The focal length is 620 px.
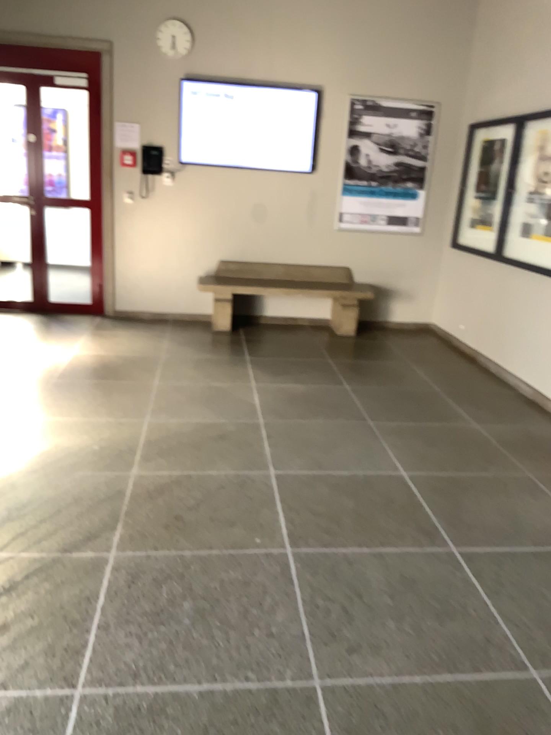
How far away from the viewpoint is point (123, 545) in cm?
244

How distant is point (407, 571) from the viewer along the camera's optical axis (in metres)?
2.40

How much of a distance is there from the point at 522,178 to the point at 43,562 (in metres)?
4.28

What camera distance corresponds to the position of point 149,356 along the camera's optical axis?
4.91 meters

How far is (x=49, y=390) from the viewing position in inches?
157

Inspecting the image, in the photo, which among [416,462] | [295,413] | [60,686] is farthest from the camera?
[295,413]

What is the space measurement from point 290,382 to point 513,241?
2.08 m

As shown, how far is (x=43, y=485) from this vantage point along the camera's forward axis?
286 centimetres

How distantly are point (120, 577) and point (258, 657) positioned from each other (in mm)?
630

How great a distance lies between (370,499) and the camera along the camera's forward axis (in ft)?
9.61

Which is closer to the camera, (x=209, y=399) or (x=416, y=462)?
(x=416, y=462)

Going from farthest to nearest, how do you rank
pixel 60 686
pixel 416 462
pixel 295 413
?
pixel 295 413 > pixel 416 462 > pixel 60 686

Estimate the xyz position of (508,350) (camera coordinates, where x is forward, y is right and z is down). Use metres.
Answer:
(4.86, 1.82, -0.12)

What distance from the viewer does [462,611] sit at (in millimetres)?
2189

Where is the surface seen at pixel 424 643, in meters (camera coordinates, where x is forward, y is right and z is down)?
(2.03, 0.49, 0.91)

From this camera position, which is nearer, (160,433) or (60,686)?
(60,686)

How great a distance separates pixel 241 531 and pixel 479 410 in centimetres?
228

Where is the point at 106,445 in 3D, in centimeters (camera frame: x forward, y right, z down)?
(331, -91, 43)

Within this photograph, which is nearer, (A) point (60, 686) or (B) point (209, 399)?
(A) point (60, 686)

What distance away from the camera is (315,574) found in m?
2.34

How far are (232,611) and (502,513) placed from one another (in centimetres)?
143

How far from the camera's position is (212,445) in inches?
134

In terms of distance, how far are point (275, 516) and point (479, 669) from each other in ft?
3.45
